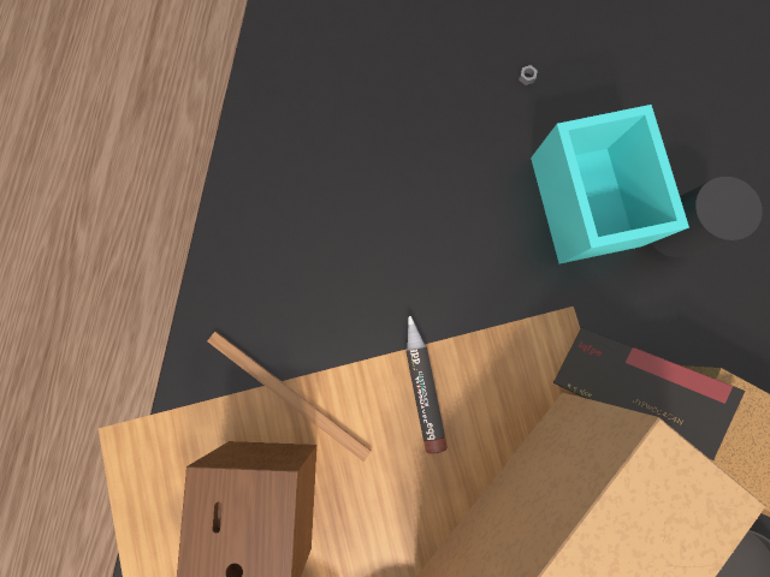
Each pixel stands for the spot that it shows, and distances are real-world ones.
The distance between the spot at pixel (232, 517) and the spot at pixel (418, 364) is 16 cm.
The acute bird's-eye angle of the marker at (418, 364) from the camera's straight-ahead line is 9 degrees.
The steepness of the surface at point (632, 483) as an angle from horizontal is 0 degrees.
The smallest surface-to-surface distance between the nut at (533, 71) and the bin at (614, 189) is 6 cm.
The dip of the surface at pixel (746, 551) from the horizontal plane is 0 degrees.
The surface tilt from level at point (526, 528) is 90 degrees.
